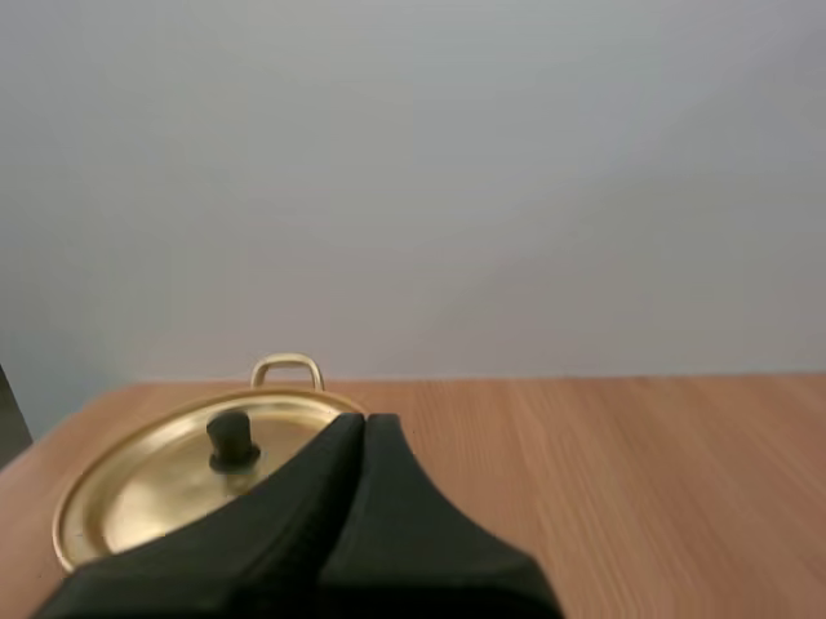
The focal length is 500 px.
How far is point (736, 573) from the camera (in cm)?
28.7
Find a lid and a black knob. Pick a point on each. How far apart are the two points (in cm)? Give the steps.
Lid: at (182, 467), depth ≈ 29.2 cm
Black knob: at (236, 451), depth ≈ 27.3 cm
Gap across the image ≈ 4.2 cm
Depth gap = 29.2 - 27.3 = 1.9 cm
Distance = sqrt(gap across the image^2 + depth gap^2) = sqrt(4.2^2 + 1.9^2) = 4.6 cm
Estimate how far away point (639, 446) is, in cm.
40.1
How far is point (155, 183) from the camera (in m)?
0.446
